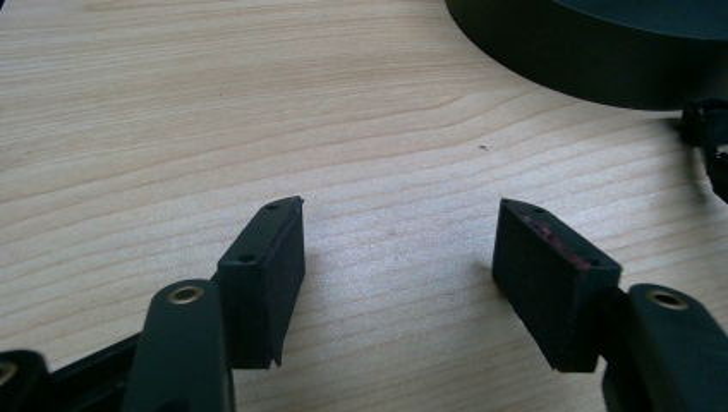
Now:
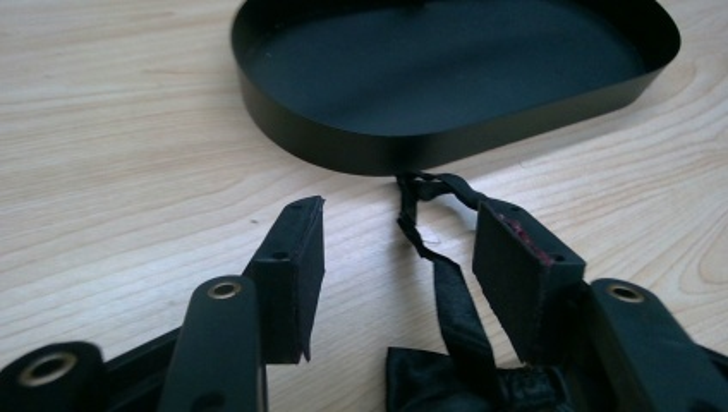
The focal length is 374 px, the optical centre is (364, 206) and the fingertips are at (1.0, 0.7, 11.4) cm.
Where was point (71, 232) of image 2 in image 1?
[269, 137]
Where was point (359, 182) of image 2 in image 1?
[614, 114]
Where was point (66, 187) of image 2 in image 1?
[261, 88]
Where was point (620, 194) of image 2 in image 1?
out of view
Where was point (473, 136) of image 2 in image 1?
out of view
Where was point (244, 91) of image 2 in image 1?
out of view
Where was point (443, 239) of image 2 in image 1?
out of view
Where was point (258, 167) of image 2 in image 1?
[478, 85]
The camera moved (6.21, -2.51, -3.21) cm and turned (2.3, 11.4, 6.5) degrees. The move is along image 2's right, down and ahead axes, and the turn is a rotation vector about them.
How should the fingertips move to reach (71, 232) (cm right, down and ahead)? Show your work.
Same point in image 1: (269, 137)
Lens distortion: small
With the camera's turn undone = (269, 137) rotated by (-2.3, -11.4, -6.5) degrees = (178, 164)
Shift in x = 178 - 71 = 107 px
Pixels from centre = 178 - 364 = -186 px
Depth = (focal length * move right - pixels from centre * move ahead) / shift = (374 * 6.21 - (-186) * (-3.21)) / 107 = (2322.54 - 597.06) / 107 = 1725.48 / 107 = 16.1 cm
Right of the camera ≈ -12.8 cm
Down from the camera ≈ 1.1 cm
From the fingertips = (right, down, depth) - fingertips = (-12.8, 1.1, 16.1) - (1.0, 0.7, 11.4) = (-13.8, 0.4, 4.7) cm
Between the fingers? no
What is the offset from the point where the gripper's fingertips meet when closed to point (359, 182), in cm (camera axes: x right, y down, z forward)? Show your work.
Same point in image 1: (614, 114)
Lens distortion: small
With the camera's turn undone = (614, 114) rotated by (-2.3, -11.4, -6.5) degrees = (507, 117)
Shift in x = 507 - 359 = 148 px
Pixels from centre = 507 - 364 = 143 px
Depth = (focal length * move right - pixels from centre * move ahead) / shift = (374 * 6.21 - 143 * (-3.21)) / 148 = (2322.54 - (-459.03)) / 148 = 2781.57 / 148 = 18.8 cm
Right of the camera = (x - centre x) * depth / focal length = (359 - 364) * 18.8 / 374 = -0.3 cm
Down from the camera = (y - centre y) * depth / focal length = (182 - 206) * 18.8 / 374 = -1.2 cm
From the fingertips = (right, down, depth) - fingertips = (-0.3, -1.2, 18.8) - (1.0, 0.7, 11.4) = (-1.3, -1.9, 7.4) cm
Between the fingers? no
